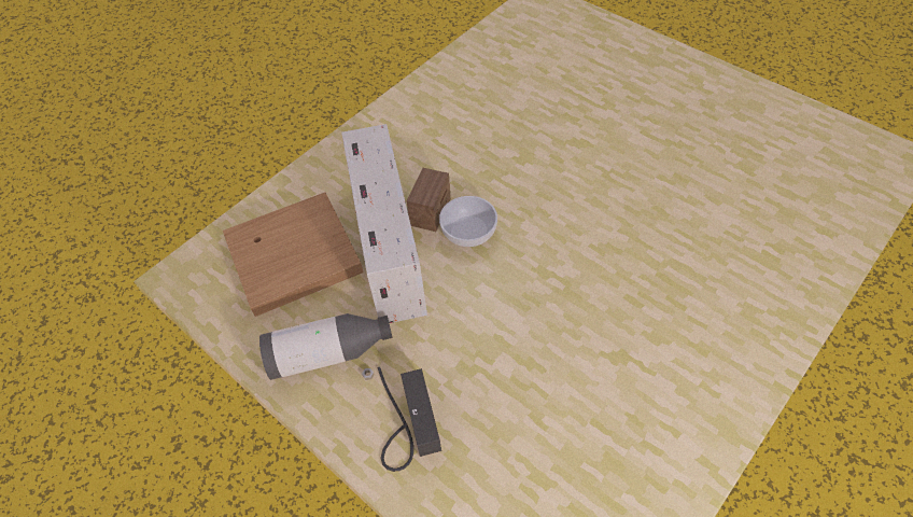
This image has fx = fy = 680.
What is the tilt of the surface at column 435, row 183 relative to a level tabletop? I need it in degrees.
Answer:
0
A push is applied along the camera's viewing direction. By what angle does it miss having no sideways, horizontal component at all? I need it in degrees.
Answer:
36
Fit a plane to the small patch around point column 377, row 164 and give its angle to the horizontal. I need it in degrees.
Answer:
0
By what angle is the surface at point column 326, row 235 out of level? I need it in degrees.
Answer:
0
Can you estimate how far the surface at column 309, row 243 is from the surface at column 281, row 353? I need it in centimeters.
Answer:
19
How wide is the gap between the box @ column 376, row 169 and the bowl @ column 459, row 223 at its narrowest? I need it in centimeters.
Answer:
5
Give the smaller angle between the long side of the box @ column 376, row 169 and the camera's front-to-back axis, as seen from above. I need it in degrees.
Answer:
9
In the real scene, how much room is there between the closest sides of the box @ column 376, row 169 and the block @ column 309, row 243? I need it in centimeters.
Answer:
1
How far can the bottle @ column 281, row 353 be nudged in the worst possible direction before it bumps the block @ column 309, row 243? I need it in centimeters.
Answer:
6
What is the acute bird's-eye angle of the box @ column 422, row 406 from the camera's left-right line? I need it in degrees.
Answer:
76
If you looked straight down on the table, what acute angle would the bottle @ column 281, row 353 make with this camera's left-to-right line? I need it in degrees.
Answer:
15
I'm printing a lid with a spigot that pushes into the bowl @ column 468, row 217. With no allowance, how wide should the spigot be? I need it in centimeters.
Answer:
8
